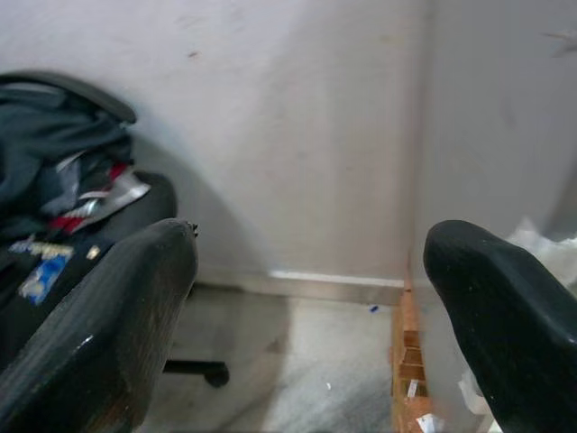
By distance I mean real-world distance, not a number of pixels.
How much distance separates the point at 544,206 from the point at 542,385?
0.645 feet

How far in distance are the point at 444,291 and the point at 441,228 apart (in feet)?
0.052

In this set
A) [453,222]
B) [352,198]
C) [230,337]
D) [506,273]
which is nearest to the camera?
[506,273]

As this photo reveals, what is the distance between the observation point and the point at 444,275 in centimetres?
8.9

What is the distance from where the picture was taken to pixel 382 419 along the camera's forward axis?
77.4cm

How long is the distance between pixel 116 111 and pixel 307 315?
0.652 metres

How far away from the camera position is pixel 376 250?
859mm

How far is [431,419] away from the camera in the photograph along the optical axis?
1.852ft

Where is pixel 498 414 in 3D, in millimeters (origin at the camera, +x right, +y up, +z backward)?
(42, -40, -73)

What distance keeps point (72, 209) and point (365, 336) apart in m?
0.693

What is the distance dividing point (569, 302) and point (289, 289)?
3.117 feet

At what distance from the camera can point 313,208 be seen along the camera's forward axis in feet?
2.717

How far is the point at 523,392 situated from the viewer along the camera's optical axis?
6.5 centimetres

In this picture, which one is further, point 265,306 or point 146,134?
point 265,306

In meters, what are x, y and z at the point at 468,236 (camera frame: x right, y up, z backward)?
(0.041, -0.004, -0.082)

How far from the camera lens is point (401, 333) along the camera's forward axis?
2.521 ft

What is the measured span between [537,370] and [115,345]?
0.229 feet

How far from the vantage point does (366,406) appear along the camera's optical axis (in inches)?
31.27

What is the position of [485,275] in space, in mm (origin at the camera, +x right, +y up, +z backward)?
(40, -12, -73)

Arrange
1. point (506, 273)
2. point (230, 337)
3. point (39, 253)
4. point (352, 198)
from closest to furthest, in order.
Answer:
point (506, 273)
point (39, 253)
point (352, 198)
point (230, 337)

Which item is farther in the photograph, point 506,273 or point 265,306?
point 265,306

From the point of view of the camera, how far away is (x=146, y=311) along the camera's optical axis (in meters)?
0.068

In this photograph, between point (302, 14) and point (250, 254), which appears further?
point (250, 254)
